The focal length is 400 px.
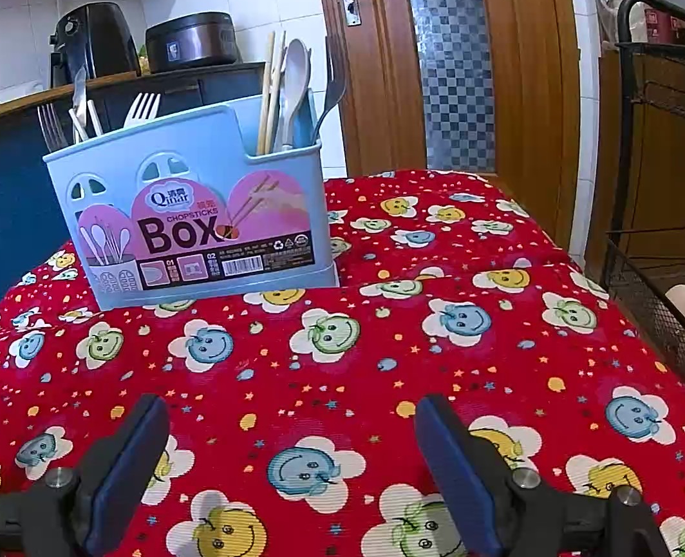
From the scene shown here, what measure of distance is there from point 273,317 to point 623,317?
0.740 ft

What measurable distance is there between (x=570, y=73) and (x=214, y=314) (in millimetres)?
1376

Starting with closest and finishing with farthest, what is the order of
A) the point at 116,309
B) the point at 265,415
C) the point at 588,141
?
the point at 265,415
the point at 116,309
the point at 588,141

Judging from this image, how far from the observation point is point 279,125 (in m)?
0.26

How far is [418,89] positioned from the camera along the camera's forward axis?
122.6 centimetres

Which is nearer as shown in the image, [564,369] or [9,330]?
[564,369]

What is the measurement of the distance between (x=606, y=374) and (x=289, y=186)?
0.686 feet

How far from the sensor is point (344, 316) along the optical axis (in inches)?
8.97

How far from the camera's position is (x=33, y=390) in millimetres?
194

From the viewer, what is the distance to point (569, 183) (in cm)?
122.3

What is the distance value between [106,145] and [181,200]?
0.206 ft

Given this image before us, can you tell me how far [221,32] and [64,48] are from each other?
0.52 metres

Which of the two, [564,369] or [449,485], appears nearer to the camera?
[449,485]

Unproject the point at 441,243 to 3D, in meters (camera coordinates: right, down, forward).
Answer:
(0.084, -0.029, 0.327)

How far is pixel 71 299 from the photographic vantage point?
0.31m

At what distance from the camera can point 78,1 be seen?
939mm

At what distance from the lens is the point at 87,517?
54mm

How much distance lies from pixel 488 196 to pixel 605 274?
17.2cm

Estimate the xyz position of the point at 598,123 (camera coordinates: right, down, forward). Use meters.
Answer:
(0.876, -0.520, 1.051)

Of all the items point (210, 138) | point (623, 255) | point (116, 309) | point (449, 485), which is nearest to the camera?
point (449, 485)

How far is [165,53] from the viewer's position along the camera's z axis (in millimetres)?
1054

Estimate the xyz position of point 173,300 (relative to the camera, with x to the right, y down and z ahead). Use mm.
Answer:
(-118, 15, 260)

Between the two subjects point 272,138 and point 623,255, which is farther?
point 623,255
